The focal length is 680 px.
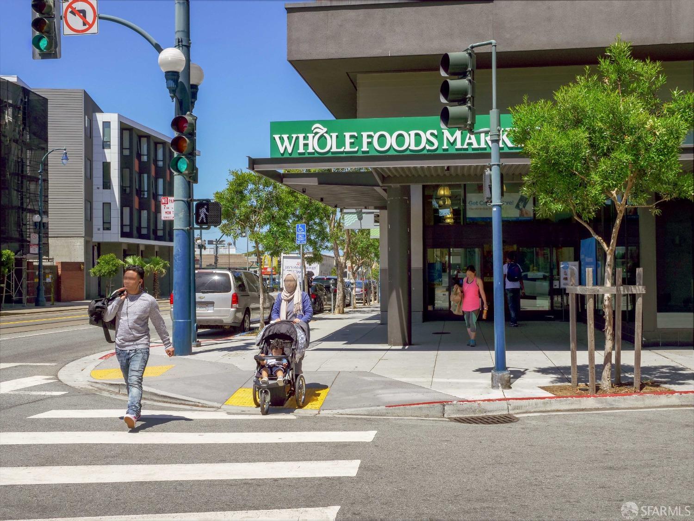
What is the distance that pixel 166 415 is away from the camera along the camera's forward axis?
8734mm

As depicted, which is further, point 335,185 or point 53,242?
point 53,242

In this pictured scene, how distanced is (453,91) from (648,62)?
308 centimetres

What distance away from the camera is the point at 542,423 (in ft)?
26.6

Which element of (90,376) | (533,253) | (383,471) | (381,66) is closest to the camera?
(383,471)

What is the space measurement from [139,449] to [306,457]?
1739 millimetres

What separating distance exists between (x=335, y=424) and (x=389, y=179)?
8.15 m

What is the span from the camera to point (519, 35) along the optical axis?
50.0 ft

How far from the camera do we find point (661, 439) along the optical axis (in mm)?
7145

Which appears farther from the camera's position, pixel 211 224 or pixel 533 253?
pixel 533 253

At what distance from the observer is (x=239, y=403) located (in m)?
9.45

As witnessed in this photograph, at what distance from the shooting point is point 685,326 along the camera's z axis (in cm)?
1430

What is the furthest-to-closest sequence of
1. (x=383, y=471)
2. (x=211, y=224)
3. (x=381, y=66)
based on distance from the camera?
1. (x=381, y=66)
2. (x=211, y=224)
3. (x=383, y=471)

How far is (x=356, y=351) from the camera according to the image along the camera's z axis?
14523 millimetres

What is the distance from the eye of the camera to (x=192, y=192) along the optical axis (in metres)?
14.4

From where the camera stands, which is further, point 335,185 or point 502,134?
point 335,185

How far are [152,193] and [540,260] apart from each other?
53.5 meters

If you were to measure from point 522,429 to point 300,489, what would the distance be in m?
3.35

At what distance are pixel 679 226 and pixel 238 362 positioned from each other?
32.4ft

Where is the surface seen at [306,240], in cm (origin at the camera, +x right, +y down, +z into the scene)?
(-188, -95, 3164)

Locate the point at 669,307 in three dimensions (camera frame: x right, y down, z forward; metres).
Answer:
(6.90, 1.00, 14.43)

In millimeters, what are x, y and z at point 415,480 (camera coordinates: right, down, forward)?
(573, 1849, 5668)

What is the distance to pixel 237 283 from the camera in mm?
19562
